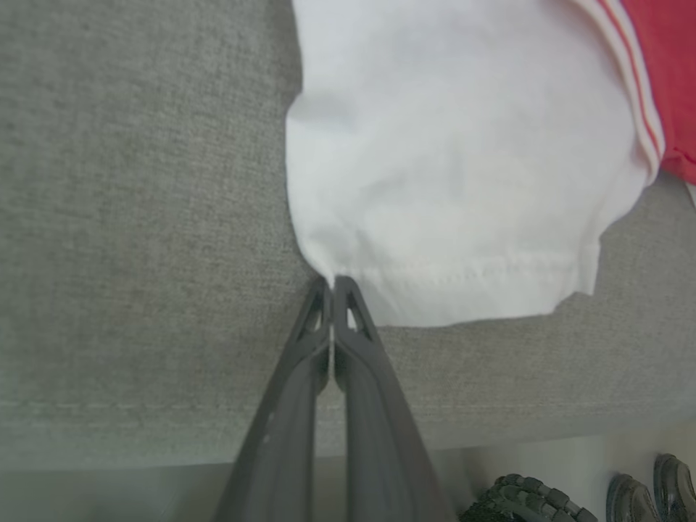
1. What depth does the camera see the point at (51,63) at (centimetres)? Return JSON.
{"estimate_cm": 6.4}
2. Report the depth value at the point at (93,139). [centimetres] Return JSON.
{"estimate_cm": 6.8}
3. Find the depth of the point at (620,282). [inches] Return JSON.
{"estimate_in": 5.8}
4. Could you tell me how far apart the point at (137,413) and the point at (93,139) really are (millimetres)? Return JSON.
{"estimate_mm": 62}
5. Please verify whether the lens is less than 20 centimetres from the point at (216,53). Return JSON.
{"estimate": true}
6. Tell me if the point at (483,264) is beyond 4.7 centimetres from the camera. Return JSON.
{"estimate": true}
